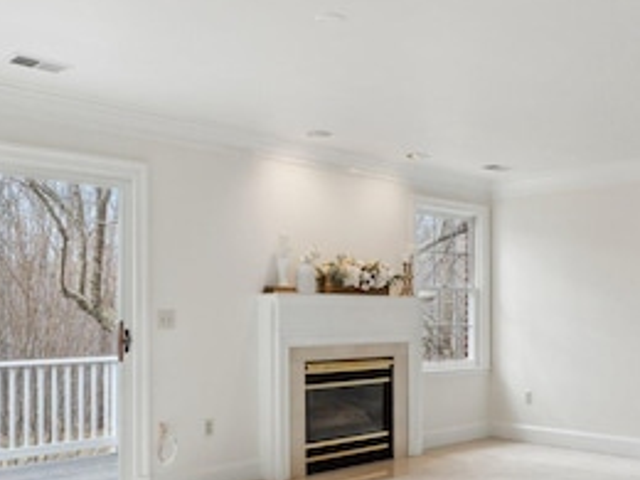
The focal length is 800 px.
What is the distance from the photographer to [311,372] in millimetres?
6109

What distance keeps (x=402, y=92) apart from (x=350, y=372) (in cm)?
251

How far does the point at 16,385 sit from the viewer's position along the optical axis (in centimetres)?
576

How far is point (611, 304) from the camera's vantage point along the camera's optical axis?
6.74 m

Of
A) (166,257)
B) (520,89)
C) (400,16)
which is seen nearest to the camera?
(400,16)

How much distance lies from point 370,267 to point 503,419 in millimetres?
2265

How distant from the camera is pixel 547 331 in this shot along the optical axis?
23.7 ft

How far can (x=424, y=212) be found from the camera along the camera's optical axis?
747 centimetres

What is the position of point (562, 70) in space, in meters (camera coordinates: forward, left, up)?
(4.31, -1.32, 0.91)

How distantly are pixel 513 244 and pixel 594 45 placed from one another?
385 cm

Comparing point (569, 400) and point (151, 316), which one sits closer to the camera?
point (151, 316)

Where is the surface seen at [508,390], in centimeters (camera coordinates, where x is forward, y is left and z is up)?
(754, -184, -146)

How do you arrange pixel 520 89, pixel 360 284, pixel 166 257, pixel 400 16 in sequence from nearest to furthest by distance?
1. pixel 400 16
2. pixel 520 89
3. pixel 166 257
4. pixel 360 284

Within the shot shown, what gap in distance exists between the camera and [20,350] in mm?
5150

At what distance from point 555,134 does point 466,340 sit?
103 inches

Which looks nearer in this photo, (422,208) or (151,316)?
(151,316)

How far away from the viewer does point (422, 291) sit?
7.44m

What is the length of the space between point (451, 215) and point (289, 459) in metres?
3.01

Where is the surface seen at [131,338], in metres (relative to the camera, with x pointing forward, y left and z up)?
(5.30, 1.20, -0.65)

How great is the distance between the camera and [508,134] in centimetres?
580

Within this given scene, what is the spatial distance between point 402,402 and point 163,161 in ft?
9.29

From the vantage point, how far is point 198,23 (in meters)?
3.80
